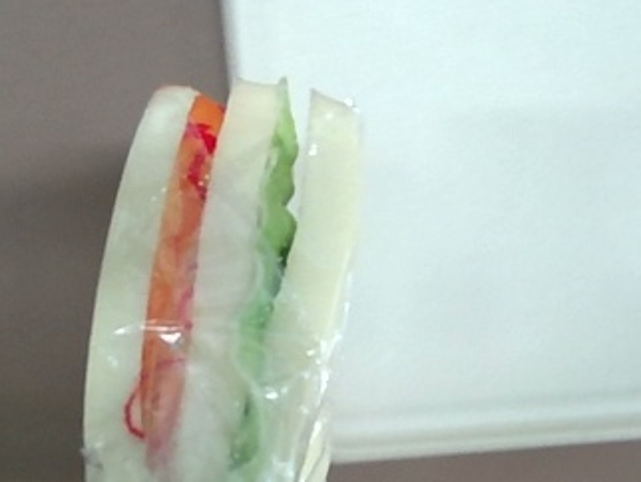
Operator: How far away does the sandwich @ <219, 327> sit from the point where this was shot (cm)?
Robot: Around 13 centimeters
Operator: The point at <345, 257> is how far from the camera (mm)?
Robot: Around 146 millimeters
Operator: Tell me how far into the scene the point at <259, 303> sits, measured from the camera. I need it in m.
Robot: Around 0.14 meters
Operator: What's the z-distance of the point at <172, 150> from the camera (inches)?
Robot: Around 6 inches
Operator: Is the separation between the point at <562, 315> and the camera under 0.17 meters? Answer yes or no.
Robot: No
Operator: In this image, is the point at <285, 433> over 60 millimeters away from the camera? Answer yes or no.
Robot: Yes
